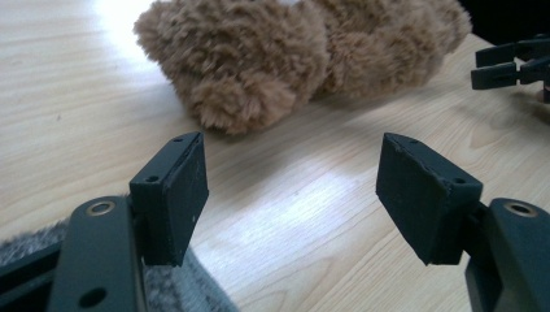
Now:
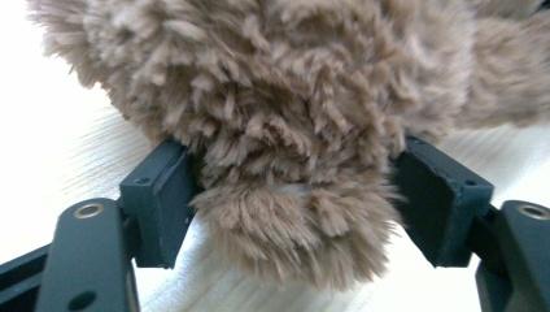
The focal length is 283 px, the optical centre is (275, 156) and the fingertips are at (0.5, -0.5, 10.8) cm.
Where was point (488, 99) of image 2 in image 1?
[358, 69]
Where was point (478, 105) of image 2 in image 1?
[353, 74]
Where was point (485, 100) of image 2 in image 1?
[357, 70]
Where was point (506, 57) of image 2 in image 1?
[363, 47]
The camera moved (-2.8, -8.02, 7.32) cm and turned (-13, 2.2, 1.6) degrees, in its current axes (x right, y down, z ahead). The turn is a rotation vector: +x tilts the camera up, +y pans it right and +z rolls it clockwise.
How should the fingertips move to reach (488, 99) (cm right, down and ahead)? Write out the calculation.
Same point in image 1: (358, 69)
Lens distortion: small
Without the rotation = (358, 69) rotated by (13, -2.2, -1.6) degrees = (351, -9)
Disparity in x = 351 − 488 = -137 px
Pixels from centre = 351 − 275 = 76 px
Depth = (focal length × move right − pixels from centre × move ahead) / disparity = (283 × (-2.8) − 76 × 7.32) / (-137) = (-792.4 − 556.32) / (-137) = -1348.72 / (-137) = 9.8 cm
Right of the camera = (x − centre x) × depth / focal length = (488 − 275) × 9.8 / 283 = 7.4 cm
Down from the camera = (y − centre y) × depth / focal length = (99 − 156) × 9.8 / 283 = -2.0 cm
From the fingertips = (right, down, depth) − fingertips = (7.4, -2.0, 9.8) − (0.5, -0.5, 10.8) = (6.9, -1.5, -1.0) cm
Between the fingers? no
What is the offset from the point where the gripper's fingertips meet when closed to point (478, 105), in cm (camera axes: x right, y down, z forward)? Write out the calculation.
Same point in image 1: (353, 74)
Lens distortion: small
Without the rotation = (353, 74) rotated by (13, -2.2, -1.6) degrees = (345, -3)
Disparity in x = 345 − 478 = -133 px
Pixels from centre = 345 − 275 = 70 px
Depth = (focal length × move right − pixels from centre × move ahead) / disparity = (283 × (-2.8) − 70 × 7.32) / (-133) = (-792.4 − 512.4) / (-133) = -1304.8 / (-133) = 9.8 cm
Right of the camera = (x − centre x) × depth / focal length = (478 − 275) × 9.8 / 283 = 7.0 cm
Down from the camera = (y − centre y) × depth / focal length = (105 − 156) × 9.8 / 283 = -1.8 cm
From the fingertips = (right, down, depth) − fingertips = (7.0, -1.8, 9.8) − (0.5, -0.5, 10.8) = (6.5, -1.3, -1.0) cm
Between the fingers? no
